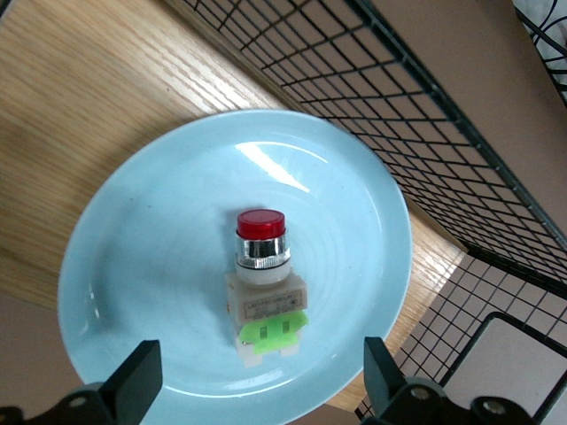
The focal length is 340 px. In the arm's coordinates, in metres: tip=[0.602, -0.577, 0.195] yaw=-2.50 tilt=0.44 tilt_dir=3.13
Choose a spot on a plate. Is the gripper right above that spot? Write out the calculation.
Plate: pixel (160, 230)
Going straight down, the gripper lands at: (260, 336)
Offset right in the picture ≈ -0.039 m
Offset up in the picture ≈ 0.052 m
Picture right, in the arm's axes = (cos(yaw), sin(yaw)) = (cos(-2.50), sin(-2.50)) = (-0.801, -0.598)
Picture up, in the arm's axes = (-sin(yaw), cos(yaw)) = (0.598, -0.801)
Move = offset right × picture right + offset up × picture up = -0.039 × (-0.801, -0.598) + 0.052 × (0.598, -0.801) = (0.062, -0.018) m
New position = tip + move = (0.602, -0.577) + (0.062, -0.018) = (0.664, -0.595) m
Length of the move = √(0.062² + (-0.018)²) = 0.065 m
Lined up (within 0.02 m)? 0.065 ≥ 0.02, so no
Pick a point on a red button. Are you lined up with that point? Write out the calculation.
Red button: pixel (261, 287)
Going straight down, the gripper lands at: (260, 336)
Offset right in the picture ≈ 0.004 m
Offset up in the picture ≈ 0.025 m
Picture right, in the arm's axes = (cos(yaw), sin(yaw)) = (cos(-2.50), sin(-2.50)) = (-0.801, -0.598)
Picture up, in the arm's axes = (-sin(yaw), cos(yaw)) = (0.598, -0.801)
Move = offset right × picture right + offset up × picture up = 0.004 × (-0.801, -0.598) + 0.025 × (0.598, -0.801) = (0.012, -0.022) m
New position = tip + move = (0.602, -0.577) + (0.012, -0.022) = (0.614, -0.599) m
Length of the move = √(0.012² + (-0.022)²) = 0.025 m
Lined up (within 0.02 m)? 0.025 ≥ 0.02, so no
